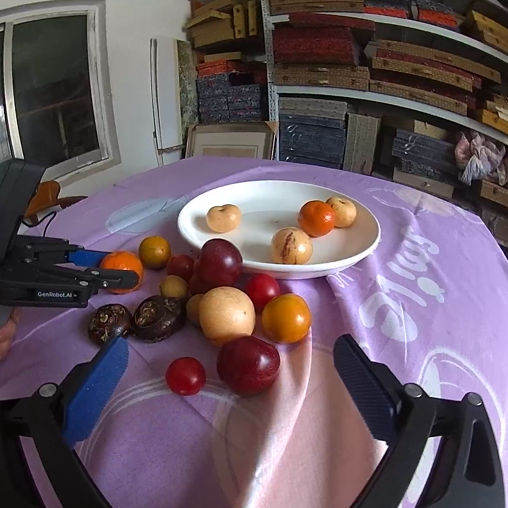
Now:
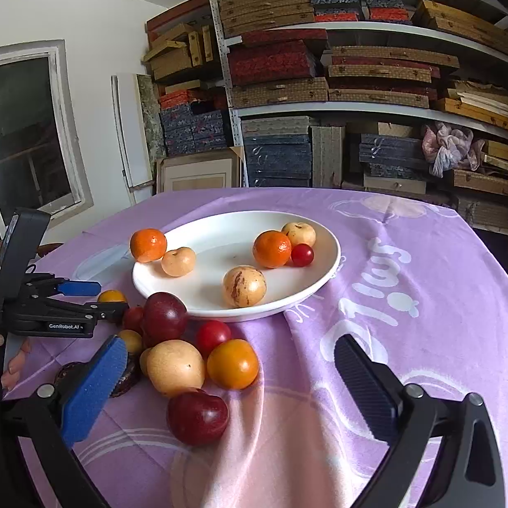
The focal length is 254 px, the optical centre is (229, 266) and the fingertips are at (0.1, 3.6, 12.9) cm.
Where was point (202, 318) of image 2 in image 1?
[253, 271]
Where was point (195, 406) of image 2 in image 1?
[251, 352]
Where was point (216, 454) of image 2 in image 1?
[265, 404]
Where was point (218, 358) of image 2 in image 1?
[275, 309]
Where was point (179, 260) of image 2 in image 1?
[226, 216]
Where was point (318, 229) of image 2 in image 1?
[359, 207]
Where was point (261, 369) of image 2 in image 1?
[310, 325]
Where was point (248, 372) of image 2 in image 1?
[302, 325]
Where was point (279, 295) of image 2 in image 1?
[324, 260]
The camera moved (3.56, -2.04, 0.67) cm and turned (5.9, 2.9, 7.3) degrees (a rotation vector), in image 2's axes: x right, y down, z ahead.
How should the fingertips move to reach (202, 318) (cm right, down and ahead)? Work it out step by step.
Match in image 1: (253, 271)
Lens distortion: small
Without the rotation = (253, 271) rotated by (-5.9, -2.9, -7.3) degrees = (242, 295)
Disparity in x = 242 - 202 = 40 px
Pixels from centre = 242 - 229 = 13 px
Depth = (focal length * move right - pixels from centre * move ahead) / disparity = (254 * 3.56 - 13 * 0.67) / 40 = (904.24 - 8.71) / 40 = 895.53 / 40 = 22.4 cm
Right of the camera: about -2.5 cm
Down from the camera: about 4.7 cm
Offset = (right, down, depth) - fingertips = (-2.5, 4.7, 22.4) - (0.1, 3.6, 12.9) = (-2.6, 1.1, 9.5) cm
Between the fingers? no
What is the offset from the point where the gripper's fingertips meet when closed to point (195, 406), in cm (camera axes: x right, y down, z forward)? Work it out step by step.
Match in image 1: (251, 352)
Lens distortion: too large to triangulate
Depth: about 13.7 cm
Right of the camera: about -2.1 cm
Down from the camera: about 8.5 cm
Offset = (right, down, depth) - fingertips = (-2.1, 8.5, 13.7) - (0.1, 3.6, 12.9) = (-2.2, 4.9, 0.8) cm
Between the fingers? no
